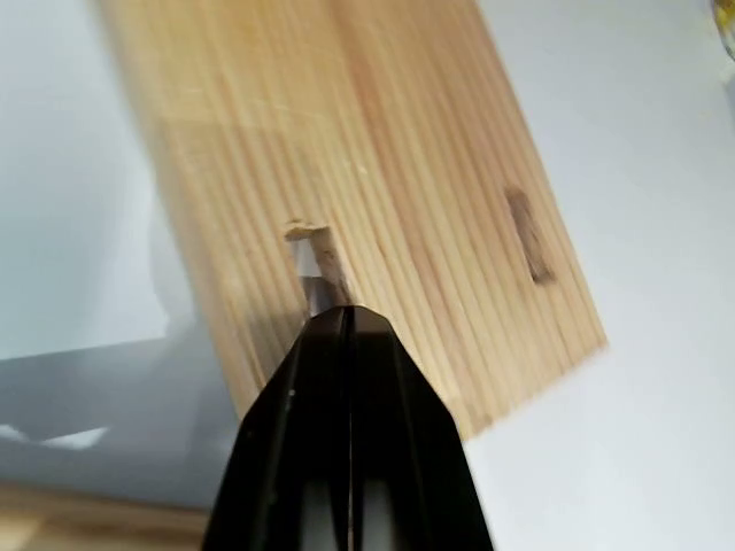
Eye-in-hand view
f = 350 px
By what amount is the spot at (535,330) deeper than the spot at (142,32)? Approximately 5.0 centimeters
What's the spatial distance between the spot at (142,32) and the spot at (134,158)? Approximately 3.5 centimeters
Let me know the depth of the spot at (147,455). Approximately 8.1 centimeters
